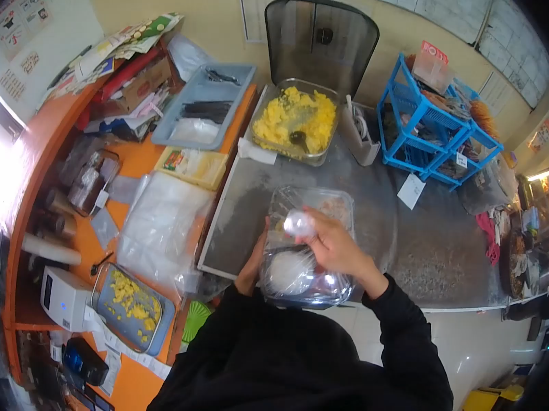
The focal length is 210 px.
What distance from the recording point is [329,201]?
0.419 m

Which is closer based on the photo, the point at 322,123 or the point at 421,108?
the point at 421,108

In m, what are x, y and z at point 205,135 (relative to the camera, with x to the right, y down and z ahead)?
(-0.231, -0.240, 0.663)

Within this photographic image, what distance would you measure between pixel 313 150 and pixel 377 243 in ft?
1.171

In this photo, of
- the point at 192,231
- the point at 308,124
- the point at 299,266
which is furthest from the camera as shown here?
the point at 308,124

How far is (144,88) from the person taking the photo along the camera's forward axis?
602 millimetres

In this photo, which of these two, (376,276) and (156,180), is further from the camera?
(156,180)

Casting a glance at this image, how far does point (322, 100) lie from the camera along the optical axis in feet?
2.495

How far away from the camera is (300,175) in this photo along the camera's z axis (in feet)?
2.226

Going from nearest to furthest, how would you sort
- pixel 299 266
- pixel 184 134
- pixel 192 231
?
pixel 299 266, pixel 192 231, pixel 184 134

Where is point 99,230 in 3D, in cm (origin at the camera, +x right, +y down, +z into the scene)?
(-64.7, 9.7, 58.4)

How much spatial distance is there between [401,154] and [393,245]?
357mm

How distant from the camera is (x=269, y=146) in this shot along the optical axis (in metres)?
0.684

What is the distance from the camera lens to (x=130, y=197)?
0.629 m

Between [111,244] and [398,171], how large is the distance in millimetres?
1086

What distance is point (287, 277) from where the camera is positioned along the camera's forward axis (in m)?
0.363

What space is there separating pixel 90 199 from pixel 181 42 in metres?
0.796

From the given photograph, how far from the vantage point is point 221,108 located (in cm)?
73.5

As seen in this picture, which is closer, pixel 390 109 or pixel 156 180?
pixel 156 180

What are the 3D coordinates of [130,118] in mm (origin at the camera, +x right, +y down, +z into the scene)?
(-524, -325, 601)

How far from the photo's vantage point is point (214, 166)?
0.646m

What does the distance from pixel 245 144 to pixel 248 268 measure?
438 mm

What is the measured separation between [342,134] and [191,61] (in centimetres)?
77.7
